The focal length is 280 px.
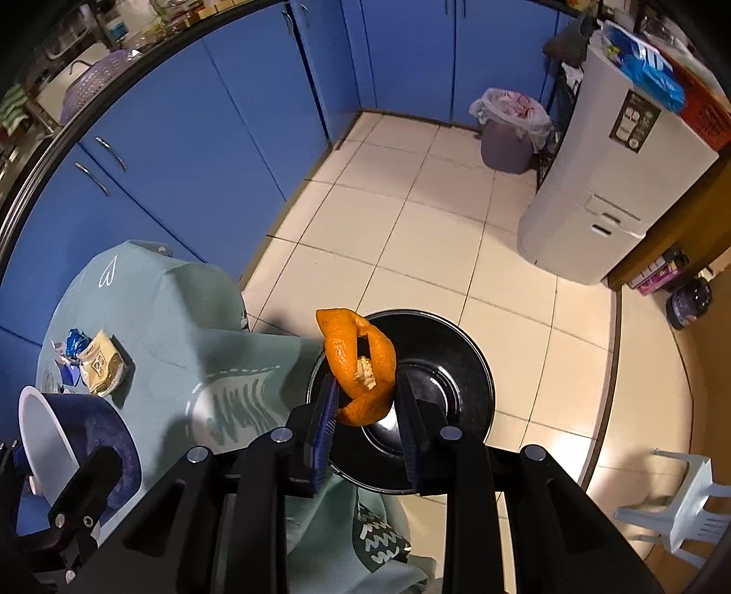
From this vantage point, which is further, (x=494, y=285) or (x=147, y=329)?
(x=494, y=285)

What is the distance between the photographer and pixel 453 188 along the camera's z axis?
93.5 cm

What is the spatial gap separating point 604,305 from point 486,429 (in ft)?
2.738

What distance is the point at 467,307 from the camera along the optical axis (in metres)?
0.779

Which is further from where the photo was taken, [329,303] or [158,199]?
[329,303]

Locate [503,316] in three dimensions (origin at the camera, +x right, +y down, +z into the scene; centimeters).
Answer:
(40.4, 1.9, 75.5)

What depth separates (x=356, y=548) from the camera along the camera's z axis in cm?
22.1

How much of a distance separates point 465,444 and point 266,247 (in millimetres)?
987

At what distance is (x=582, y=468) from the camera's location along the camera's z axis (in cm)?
55.5

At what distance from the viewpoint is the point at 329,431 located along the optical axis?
0.296 feet

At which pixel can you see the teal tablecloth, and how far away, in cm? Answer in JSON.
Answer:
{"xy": [182, 320], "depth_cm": 20.7}

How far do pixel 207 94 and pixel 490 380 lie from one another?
0.798 m

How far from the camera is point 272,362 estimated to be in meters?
0.312

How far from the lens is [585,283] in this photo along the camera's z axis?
2.416 ft

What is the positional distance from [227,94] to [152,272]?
22.98 inches

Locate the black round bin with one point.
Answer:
(457, 360)

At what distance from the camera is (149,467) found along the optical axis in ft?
0.531

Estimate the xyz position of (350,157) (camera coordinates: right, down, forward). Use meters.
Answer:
(-0.061, -0.637, 1.052)

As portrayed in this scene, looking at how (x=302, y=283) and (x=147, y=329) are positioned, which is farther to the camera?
(x=302, y=283)
